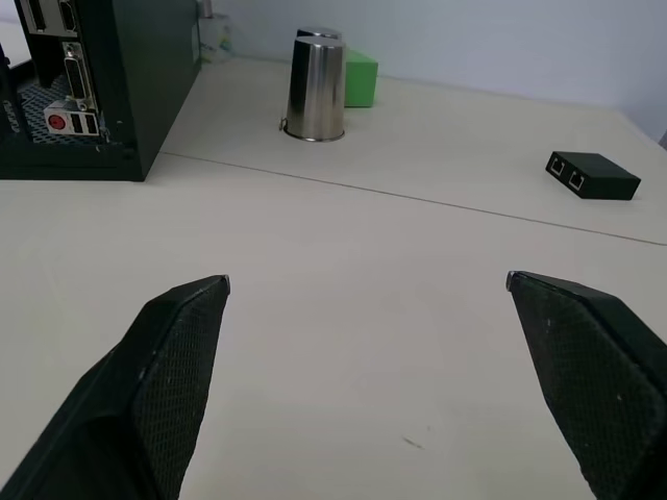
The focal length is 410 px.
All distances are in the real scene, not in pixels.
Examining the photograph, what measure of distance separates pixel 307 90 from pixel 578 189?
23.8cm

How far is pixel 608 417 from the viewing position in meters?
0.067

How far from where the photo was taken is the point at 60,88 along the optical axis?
0.786 ft

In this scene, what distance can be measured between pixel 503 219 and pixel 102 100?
269 millimetres

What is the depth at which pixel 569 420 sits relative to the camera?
0.078m

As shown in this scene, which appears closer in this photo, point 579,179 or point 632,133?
point 579,179

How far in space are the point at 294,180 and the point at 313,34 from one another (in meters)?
0.161

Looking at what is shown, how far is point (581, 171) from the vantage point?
1.090ft

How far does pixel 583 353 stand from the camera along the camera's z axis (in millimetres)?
74

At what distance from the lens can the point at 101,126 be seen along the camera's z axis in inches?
10.01

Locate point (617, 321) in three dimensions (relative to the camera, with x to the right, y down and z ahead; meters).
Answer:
(0.049, 0.012, 0.070)

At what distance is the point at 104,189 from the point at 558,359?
273 millimetres

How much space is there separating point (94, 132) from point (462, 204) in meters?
0.249

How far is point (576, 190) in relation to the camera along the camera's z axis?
13.09 inches

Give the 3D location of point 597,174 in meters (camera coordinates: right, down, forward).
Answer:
(0.216, -0.061, 0.327)

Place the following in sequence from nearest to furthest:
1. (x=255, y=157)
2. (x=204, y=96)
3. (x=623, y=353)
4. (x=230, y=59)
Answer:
(x=623, y=353)
(x=255, y=157)
(x=204, y=96)
(x=230, y=59)

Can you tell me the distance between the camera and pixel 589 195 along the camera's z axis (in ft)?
1.071

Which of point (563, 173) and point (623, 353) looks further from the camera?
point (563, 173)

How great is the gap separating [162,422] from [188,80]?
1.478ft

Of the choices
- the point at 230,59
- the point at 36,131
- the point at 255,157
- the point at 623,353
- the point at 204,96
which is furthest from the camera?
the point at 230,59

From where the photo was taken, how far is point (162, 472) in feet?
0.211

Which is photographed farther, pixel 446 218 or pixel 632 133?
pixel 632 133

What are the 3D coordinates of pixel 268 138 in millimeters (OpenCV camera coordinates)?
(-54, -100, 367)
